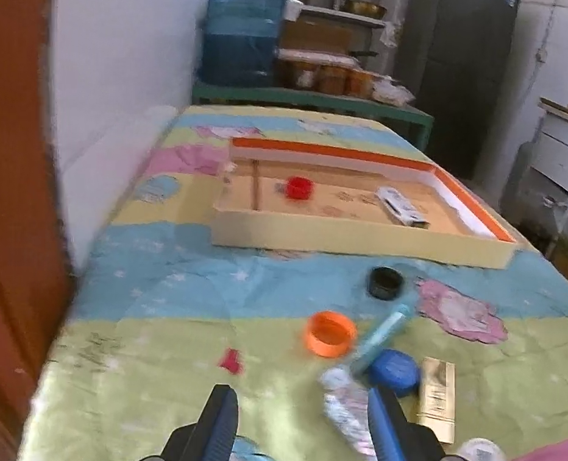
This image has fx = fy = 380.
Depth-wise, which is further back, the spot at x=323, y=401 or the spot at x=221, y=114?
The spot at x=221, y=114
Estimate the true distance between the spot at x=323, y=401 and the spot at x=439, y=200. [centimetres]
Around 37.4 centimeters
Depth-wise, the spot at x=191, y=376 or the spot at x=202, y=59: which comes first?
The spot at x=191, y=376
